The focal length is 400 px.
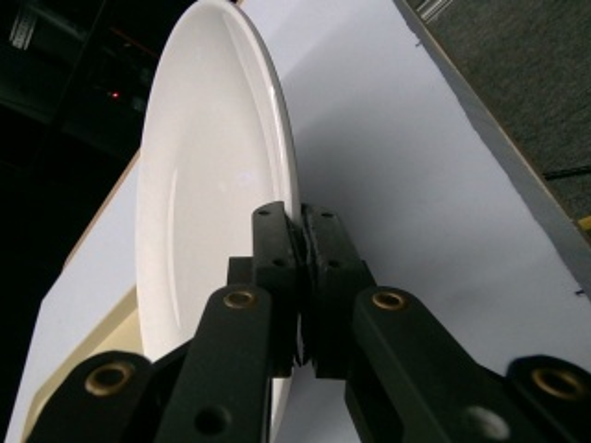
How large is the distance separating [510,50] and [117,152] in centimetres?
128.4

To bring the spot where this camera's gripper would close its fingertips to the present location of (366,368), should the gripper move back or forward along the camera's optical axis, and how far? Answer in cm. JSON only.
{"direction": "back", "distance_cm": 4.2}

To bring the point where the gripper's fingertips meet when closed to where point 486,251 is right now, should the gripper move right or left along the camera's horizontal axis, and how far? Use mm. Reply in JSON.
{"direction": "right", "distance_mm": 59}

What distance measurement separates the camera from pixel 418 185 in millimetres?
153

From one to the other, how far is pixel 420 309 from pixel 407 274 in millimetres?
77

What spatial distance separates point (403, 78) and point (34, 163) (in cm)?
151.3

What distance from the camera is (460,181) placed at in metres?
0.141

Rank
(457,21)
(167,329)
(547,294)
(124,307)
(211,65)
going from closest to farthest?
1. (547,294)
2. (211,65)
3. (167,329)
4. (124,307)
5. (457,21)

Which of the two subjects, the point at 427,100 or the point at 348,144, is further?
the point at 348,144

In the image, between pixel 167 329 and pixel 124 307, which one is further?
pixel 124 307

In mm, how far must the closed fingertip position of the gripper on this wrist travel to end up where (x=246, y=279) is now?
28

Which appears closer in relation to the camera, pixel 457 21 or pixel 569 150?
pixel 569 150

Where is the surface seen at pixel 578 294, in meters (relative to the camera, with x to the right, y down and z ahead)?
(0.069, 0.018, 0.105)

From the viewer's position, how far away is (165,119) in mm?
231

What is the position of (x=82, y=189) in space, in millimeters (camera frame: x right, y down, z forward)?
(-801, -122, 1436)

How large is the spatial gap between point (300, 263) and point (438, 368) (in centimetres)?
4.0

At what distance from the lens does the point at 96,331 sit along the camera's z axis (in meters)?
0.355

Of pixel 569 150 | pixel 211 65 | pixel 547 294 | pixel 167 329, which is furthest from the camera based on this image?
pixel 569 150

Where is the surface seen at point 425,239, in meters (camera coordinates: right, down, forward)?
(0.044, 0.006, 0.143)

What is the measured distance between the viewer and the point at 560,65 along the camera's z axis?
2.681 feet

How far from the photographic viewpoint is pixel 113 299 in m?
0.396

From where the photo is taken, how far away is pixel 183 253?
229 mm

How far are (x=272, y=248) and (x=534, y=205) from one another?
8.5 centimetres

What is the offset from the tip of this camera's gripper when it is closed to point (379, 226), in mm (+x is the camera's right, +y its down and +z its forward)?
(34, -5, 48)

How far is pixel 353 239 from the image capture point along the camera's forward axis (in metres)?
0.169

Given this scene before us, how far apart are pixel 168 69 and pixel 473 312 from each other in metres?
0.188

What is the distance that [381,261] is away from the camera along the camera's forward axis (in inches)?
6.08
